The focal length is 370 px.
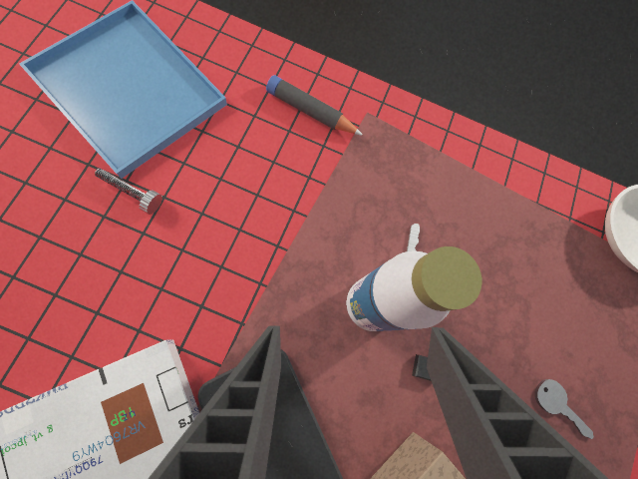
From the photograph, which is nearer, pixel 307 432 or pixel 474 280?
pixel 474 280

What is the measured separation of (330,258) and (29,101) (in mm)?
296

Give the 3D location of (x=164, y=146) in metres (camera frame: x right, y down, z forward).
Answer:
(-0.135, -0.082, 0.325)

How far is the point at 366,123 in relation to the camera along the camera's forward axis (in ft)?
1.174

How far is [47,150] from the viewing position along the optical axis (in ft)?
1.033

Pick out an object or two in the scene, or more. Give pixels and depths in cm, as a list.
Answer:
- bottle [415,290]: 18.3 cm
- key [558,403]: 30.8 cm
- tray [125,87]: 33.5 cm
- box [102,421]: 25.0 cm
- block [421,367]: 29.6 cm
- bolt [147,201]: 29.5 cm

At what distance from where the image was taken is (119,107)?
329mm

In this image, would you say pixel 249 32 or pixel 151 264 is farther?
pixel 249 32

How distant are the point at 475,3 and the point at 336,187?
1.497 meters

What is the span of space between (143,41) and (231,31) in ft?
0.273

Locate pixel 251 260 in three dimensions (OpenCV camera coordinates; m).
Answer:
(-0.056, 0.018, 0.312)

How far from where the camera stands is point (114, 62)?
340 millimetres

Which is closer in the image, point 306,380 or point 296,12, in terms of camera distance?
point 306,380

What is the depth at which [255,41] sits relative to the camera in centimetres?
36.7

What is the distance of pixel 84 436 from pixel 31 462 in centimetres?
3.3

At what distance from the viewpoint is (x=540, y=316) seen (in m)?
0.329

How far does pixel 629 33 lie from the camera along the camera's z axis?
147.8 centimetres

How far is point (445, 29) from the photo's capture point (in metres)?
1.371
